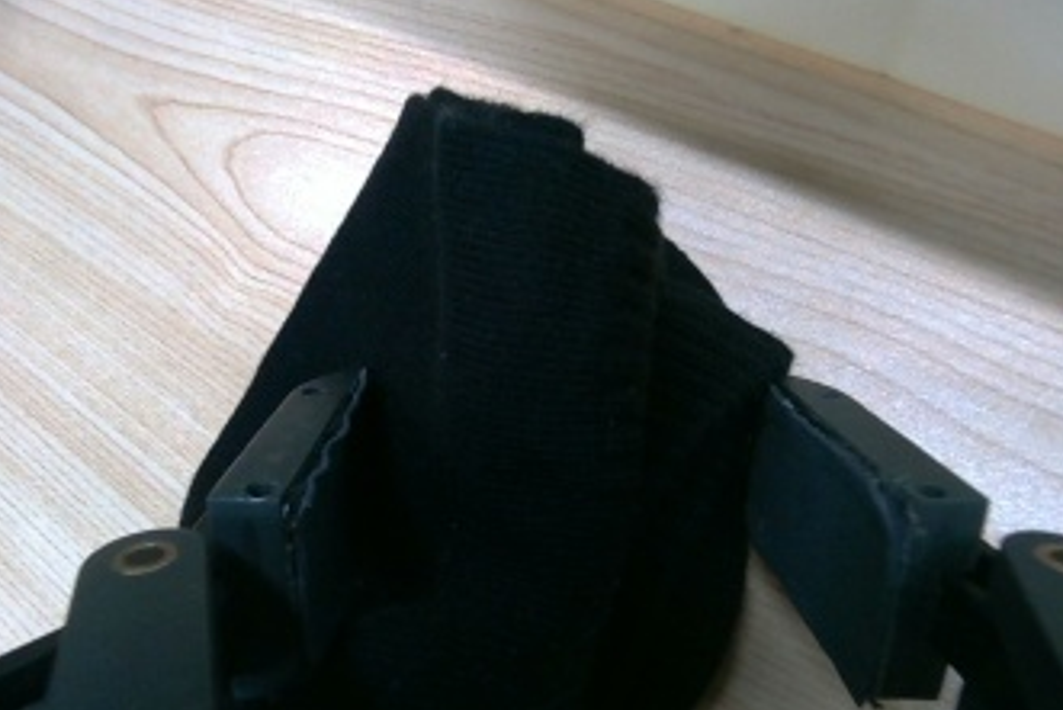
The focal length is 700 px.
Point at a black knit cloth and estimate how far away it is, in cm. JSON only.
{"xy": [573, 374], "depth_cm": 8.2}
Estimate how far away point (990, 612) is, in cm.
6.1
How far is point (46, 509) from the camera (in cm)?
14.8
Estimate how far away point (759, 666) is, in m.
0.103
